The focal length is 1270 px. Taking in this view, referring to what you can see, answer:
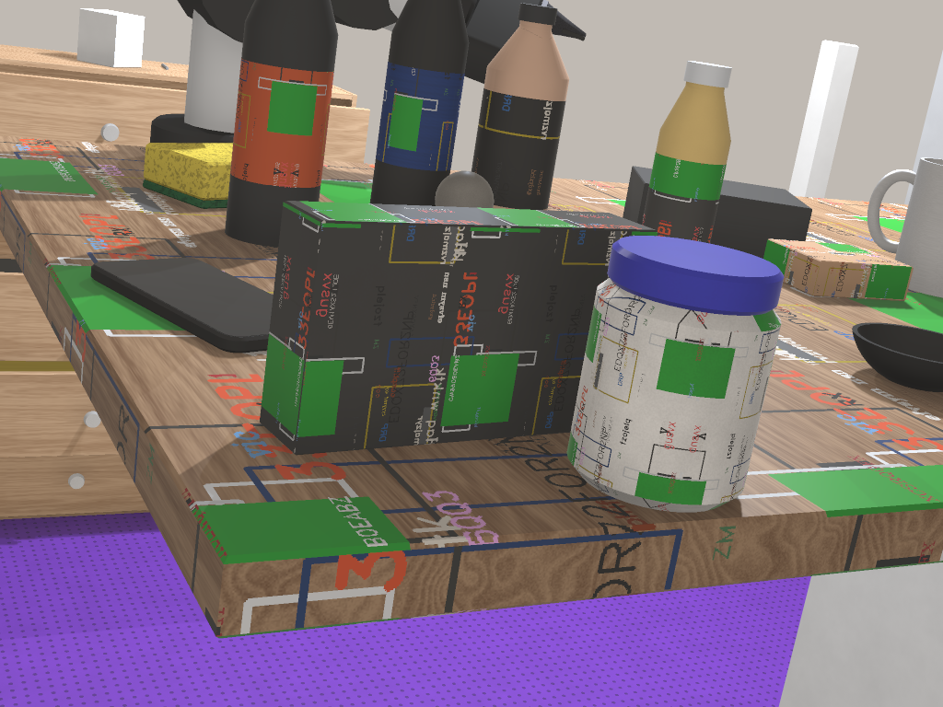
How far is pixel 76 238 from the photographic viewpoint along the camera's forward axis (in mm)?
770

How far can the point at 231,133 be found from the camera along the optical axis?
3.428 feet

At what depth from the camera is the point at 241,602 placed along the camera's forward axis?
1.345 ft

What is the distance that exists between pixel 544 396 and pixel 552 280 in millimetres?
53

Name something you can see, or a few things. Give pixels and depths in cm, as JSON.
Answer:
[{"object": "bottle", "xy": [522, 114], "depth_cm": 99.6}]

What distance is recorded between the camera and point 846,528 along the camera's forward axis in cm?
52.7

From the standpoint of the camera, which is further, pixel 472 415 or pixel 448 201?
pixel 448 201

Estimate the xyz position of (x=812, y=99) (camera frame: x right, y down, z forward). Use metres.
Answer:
(0.765, -0.569, 2.841)

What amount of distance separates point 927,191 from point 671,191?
278 mm

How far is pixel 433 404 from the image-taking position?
1.705ft

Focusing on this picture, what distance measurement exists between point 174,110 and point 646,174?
3.709 ft

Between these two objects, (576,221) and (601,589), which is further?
(576,221)

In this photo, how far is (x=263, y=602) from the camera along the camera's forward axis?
414 millimetres

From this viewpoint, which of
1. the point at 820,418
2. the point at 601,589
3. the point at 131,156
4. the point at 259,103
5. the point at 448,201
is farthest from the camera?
the point at 131,156

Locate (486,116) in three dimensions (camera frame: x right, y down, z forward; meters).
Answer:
(0.012, -0.189, 1.012)

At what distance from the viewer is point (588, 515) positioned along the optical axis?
1.571 feet

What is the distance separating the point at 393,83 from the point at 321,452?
52.7 cm

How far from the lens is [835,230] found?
1.266m
